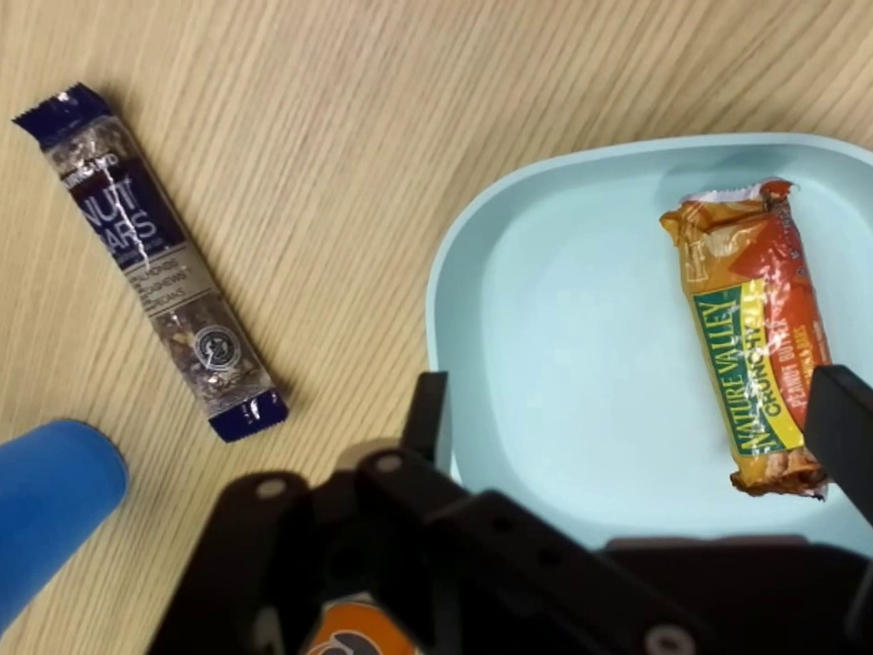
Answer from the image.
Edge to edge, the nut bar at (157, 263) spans 0.032 m.
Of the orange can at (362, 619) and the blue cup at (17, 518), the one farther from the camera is the orange can.
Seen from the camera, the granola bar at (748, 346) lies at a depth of 0.236 m.
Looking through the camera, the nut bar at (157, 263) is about 0.288 m away.
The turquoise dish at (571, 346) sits 0.284 m from the camera.
